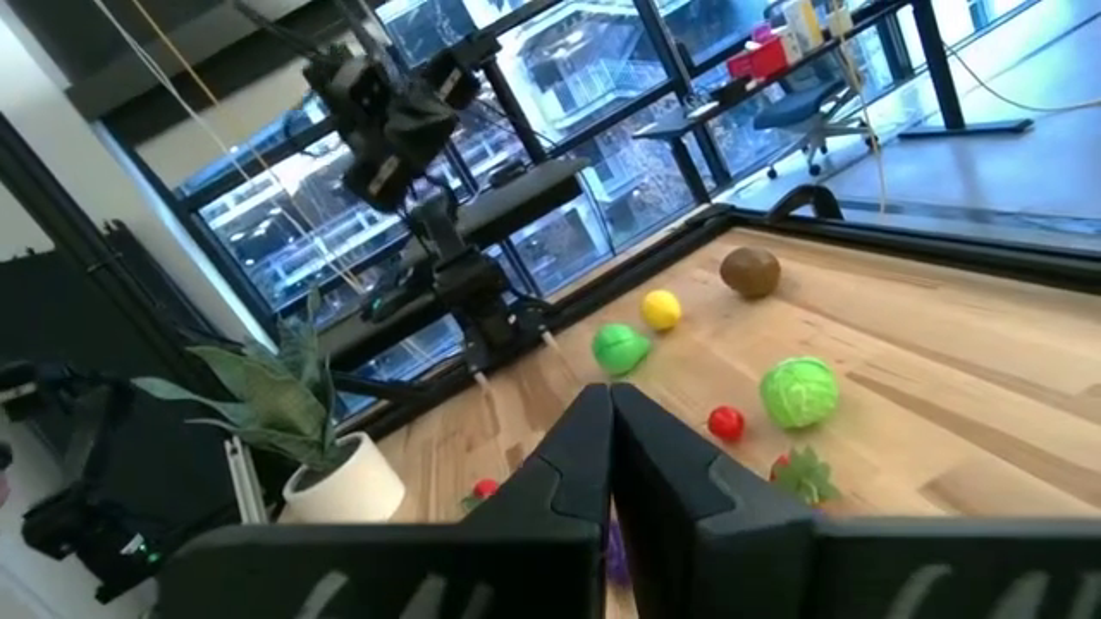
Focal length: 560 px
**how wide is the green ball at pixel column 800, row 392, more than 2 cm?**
Yes

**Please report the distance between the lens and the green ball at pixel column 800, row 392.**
36.2 cm

